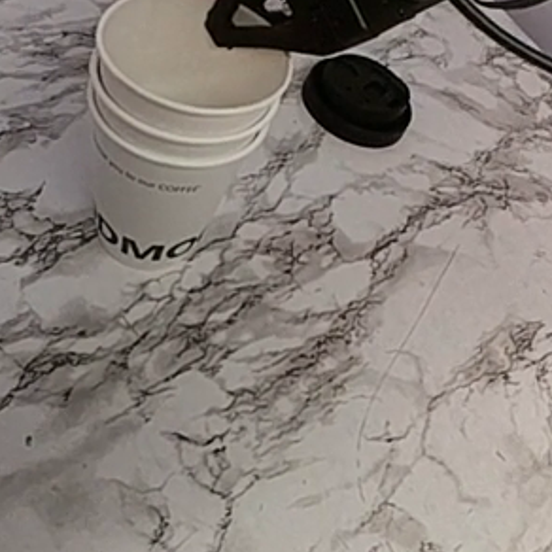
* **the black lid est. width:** 9 cm
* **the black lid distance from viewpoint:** 46 cm
